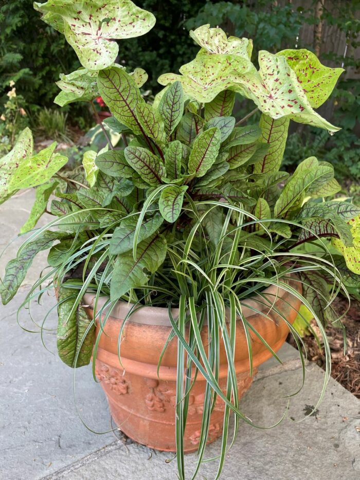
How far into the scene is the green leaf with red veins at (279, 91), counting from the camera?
113 cm
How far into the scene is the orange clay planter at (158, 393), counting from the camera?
126 cm
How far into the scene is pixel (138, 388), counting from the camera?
127 cm
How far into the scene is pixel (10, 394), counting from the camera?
153 cm
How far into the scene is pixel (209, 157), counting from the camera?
114 cm
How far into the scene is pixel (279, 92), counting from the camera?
113 cm
